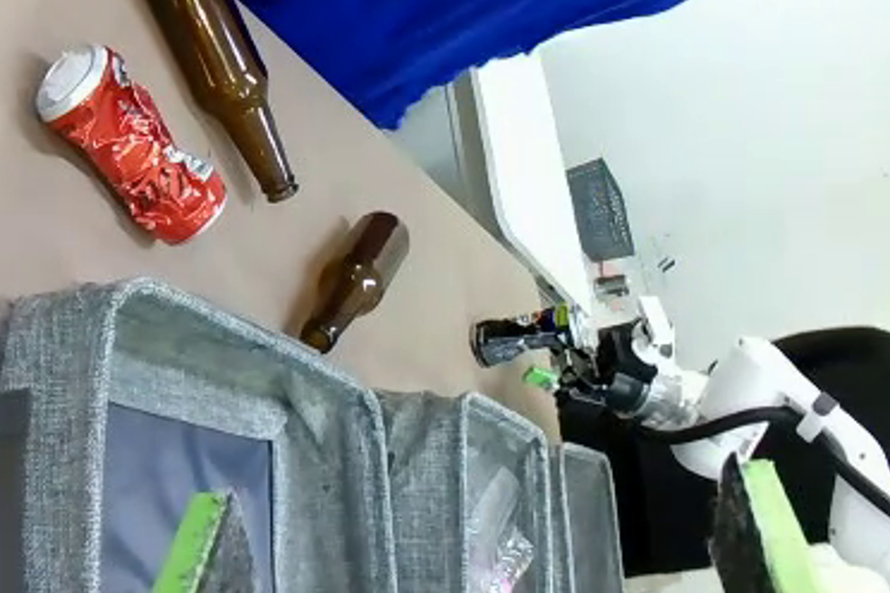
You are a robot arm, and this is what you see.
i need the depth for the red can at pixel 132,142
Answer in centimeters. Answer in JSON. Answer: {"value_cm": 46.6}
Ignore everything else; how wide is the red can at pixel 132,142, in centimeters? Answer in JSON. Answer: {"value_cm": 4.8}
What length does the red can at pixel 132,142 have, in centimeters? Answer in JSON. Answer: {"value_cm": 12.9}
